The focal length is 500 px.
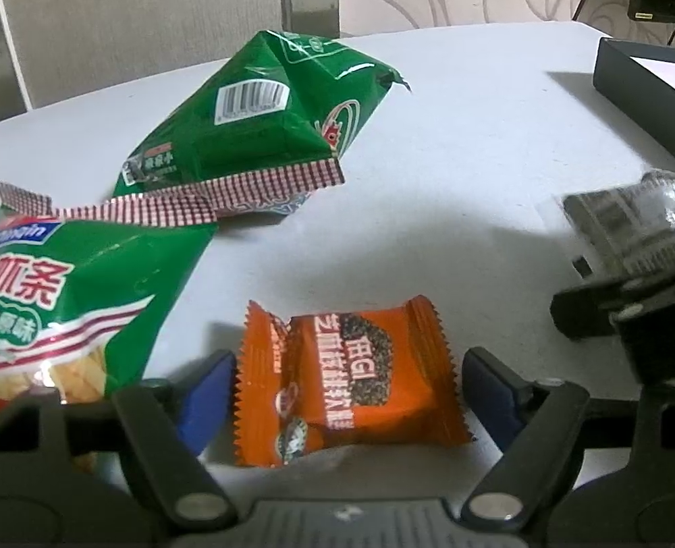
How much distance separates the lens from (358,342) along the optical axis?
0.144m

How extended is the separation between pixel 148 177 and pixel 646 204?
204 mm

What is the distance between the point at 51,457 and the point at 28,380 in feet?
0.177

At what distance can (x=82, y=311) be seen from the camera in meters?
0.129

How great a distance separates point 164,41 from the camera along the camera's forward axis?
1.396 ft

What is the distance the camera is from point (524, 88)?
0.335 metres

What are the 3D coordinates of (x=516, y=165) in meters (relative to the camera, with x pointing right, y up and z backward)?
(0.098, 0.059, -0.258)

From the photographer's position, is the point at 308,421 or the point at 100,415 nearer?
the point at 100,415

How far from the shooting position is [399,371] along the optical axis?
13.8 centimetres

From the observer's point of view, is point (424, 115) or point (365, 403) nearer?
point (365, 403)

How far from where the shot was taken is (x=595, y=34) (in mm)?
456

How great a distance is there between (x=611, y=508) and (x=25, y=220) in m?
0.174

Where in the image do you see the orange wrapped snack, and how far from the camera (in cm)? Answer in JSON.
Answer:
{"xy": [349, 379], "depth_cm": 13.6}

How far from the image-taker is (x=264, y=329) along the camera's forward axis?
0.150 m

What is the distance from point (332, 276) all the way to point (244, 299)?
1.42 inches

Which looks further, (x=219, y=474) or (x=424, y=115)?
(x=424, y=115)

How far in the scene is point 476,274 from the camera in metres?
0.199

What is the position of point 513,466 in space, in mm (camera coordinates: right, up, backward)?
(27, -30, -70)
